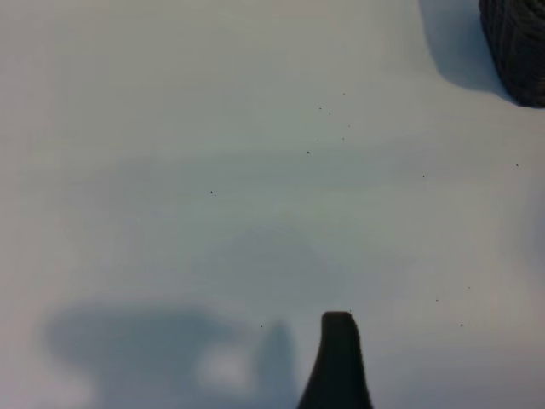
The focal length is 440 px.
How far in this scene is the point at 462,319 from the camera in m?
0.28

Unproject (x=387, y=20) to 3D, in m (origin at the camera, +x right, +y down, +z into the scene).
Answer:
(0.093, -0.146, 0.374)

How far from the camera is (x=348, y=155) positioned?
1.066ft

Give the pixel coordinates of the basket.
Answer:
[519, 47]

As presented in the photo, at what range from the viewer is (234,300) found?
0.29m

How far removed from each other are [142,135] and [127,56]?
0.249 ft

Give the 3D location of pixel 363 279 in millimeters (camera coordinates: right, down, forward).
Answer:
(56, 57, 292)

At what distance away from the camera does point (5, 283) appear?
0.29 meters

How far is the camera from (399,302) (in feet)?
0.94

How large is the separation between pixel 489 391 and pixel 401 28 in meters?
0.28

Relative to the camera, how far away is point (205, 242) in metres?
0.30

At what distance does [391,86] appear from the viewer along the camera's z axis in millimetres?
348

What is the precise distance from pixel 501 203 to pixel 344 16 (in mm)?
198

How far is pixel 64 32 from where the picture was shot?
14.49 inches

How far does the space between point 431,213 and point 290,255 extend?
103 mm
